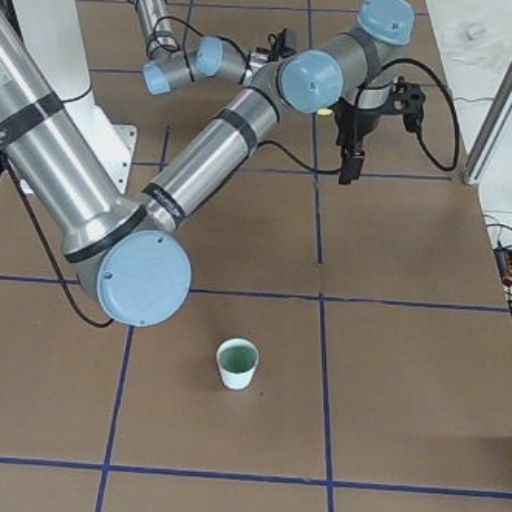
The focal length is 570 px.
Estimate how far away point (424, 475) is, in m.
1.02
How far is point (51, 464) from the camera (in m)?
1.02
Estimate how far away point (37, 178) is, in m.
0.64
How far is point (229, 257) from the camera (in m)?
1.30
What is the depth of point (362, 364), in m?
1.15
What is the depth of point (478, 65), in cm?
192.6
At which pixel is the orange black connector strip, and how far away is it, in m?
(511, 262), 1.377 m
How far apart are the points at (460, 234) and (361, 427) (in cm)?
57.6
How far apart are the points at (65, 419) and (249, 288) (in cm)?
47.5
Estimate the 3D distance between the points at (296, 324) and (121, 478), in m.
0.47
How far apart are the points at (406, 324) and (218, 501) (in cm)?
54.1
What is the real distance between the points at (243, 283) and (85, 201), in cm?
65.2
